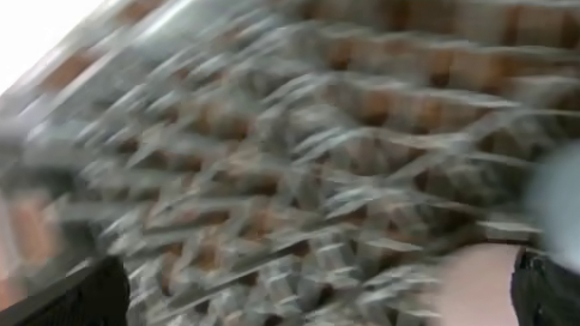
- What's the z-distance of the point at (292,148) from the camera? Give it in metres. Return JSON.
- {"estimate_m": 0.32}
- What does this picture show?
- It is a blurry close-up of a greyish, woven or lattice-like surface with brown showing through its gaps, with dark gripper parts in the bottom corners and pale objects at the right.
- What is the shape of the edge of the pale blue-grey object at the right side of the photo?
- Rounded
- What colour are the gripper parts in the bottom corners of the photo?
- They are black.
